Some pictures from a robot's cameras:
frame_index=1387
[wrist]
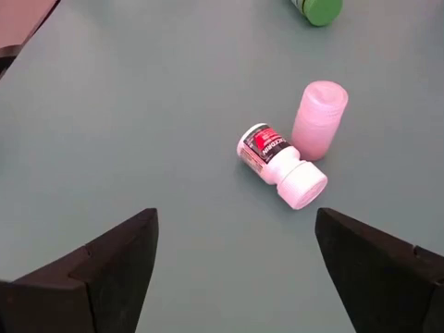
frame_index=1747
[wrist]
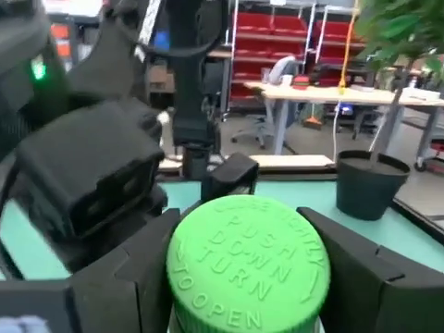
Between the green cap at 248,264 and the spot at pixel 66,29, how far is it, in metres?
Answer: 2.499 metres
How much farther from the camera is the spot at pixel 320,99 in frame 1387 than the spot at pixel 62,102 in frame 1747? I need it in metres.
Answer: 0.063 metres
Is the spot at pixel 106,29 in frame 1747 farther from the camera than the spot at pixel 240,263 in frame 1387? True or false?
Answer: true
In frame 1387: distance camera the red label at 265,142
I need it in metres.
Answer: 0.227 metres
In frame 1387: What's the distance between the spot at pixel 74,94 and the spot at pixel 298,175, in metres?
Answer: 0.245 metres
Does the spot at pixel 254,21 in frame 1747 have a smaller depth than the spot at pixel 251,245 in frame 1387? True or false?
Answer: false
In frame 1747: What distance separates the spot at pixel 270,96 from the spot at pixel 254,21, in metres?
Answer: 1.767 metres
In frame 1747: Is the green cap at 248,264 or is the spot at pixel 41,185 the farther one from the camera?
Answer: the spot at pixel 41,185
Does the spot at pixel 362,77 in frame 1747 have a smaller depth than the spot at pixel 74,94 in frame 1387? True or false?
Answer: false
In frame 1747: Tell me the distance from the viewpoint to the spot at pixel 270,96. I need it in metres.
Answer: 2.398 metres
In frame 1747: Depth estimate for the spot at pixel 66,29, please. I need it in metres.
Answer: 2.071 metres
